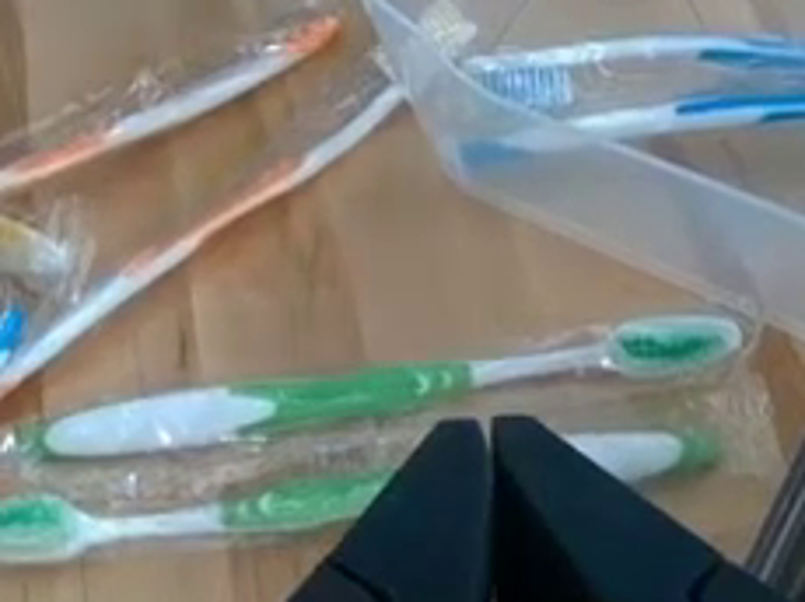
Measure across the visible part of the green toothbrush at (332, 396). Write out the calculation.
Actual size ≈ 18.3 cm
Edges: (23, 444), (739, 335)
Apparent size = √((739 − 23)² + (444 − 335)²) = 724 px
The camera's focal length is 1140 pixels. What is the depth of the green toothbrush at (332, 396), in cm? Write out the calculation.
Depth = focal length × actual size / apparent size = 1140 × 18.3 / 724 = 28.8 cm
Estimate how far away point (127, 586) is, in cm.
27.1
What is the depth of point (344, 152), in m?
0.329
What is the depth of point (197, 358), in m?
0.301
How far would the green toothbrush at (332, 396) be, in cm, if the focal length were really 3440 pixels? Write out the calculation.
Depth = focal length × actual size / apparent size = 3440 × 18.3 / 724 = 87.0 cm
